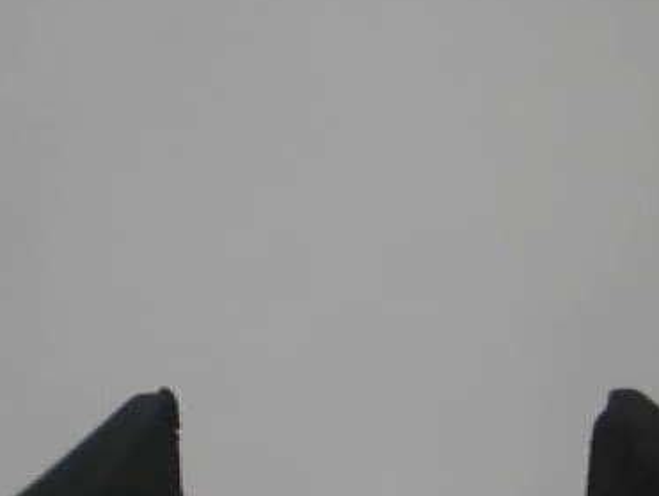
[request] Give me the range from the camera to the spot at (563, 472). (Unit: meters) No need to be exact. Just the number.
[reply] 0.56
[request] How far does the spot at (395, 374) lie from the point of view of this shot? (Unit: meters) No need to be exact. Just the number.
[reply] 0.56
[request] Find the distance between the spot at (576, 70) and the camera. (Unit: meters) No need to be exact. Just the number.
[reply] 0.49
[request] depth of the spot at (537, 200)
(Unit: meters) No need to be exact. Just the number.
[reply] 0.51
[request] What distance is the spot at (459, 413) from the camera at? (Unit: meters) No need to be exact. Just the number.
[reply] 0.56
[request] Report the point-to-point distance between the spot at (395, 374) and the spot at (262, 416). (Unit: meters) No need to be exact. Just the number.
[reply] 0.09
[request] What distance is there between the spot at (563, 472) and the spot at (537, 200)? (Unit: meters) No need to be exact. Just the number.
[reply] 0.18
